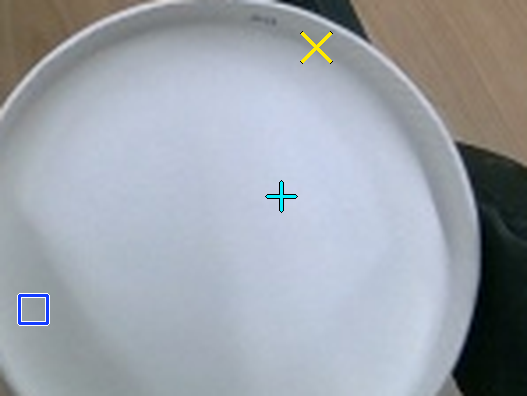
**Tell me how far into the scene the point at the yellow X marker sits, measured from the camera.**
0.083 metres.

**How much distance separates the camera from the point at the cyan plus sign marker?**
0.082 metres.

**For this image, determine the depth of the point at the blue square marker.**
0.078 metres.

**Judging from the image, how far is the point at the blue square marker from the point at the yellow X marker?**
0.041 metres.

